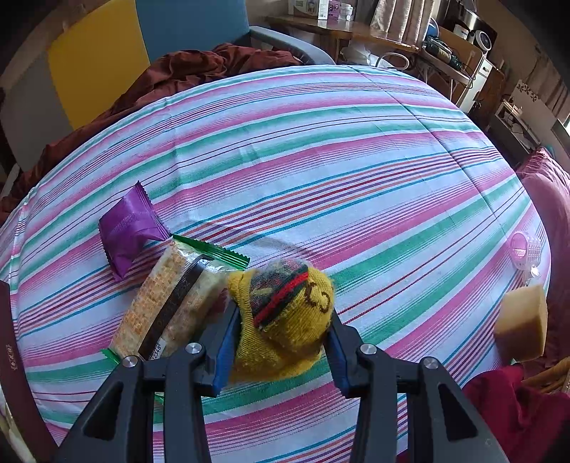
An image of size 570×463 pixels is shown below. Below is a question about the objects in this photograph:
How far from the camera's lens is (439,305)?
13.1 centimetres

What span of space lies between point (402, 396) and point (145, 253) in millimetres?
218

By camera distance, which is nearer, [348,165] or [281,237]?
[281,237]

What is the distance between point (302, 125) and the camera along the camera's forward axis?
8.17 inches

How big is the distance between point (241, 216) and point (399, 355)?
0.497ft

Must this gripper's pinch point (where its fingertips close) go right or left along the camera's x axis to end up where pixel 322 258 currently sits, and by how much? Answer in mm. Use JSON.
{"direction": "right", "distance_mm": 28}

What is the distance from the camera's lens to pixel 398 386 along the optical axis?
0.201 ft

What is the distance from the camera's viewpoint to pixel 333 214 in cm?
16.4

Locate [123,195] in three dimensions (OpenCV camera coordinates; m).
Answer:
(-0.157, -0.053, 0.174)

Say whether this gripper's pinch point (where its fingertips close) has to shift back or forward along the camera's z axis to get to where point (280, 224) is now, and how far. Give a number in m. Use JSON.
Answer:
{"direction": "forward", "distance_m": 0.031}

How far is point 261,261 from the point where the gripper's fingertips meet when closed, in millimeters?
37

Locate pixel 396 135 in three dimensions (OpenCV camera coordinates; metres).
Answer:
(0.139, -0.136, 0.209)

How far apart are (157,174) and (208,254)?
11.9 cm

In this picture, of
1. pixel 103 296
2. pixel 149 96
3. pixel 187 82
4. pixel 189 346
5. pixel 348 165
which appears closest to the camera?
pixel 189 346

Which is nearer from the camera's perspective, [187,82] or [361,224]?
[361,224]

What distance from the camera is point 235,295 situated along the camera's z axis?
0.366 ft

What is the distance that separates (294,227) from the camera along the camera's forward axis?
159 mm

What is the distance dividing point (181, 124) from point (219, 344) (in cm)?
24.9

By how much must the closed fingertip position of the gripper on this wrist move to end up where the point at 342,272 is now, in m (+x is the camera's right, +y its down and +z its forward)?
(0.041, -0.021, 0.015)

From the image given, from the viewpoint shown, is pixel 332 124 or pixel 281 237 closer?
pixel 281 237

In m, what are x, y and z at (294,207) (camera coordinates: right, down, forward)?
(0.011, -0.032, 0.166)

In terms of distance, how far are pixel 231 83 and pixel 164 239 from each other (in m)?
0.265

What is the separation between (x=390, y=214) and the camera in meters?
0.164

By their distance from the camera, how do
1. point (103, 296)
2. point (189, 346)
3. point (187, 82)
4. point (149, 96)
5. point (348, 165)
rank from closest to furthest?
1. point (189, 346)
2. point (103, 296)
3. point (348, 165)
4. point (149, 96)
5. point (187, 82)

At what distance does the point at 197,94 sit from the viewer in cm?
24.1

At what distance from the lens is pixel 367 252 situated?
150mm

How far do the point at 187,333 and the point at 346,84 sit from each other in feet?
1.219
